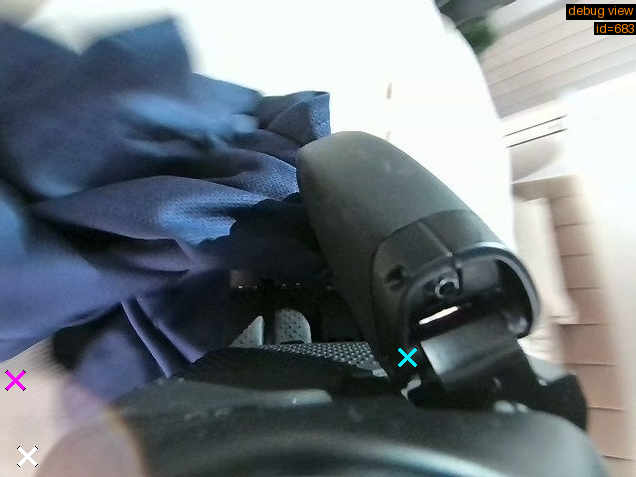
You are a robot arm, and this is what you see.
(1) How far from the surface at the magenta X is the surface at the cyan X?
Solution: 20.4 cm.
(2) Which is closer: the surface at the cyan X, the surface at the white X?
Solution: The surface at the cyan X.
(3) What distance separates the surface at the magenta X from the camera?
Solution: 15.5 cm.
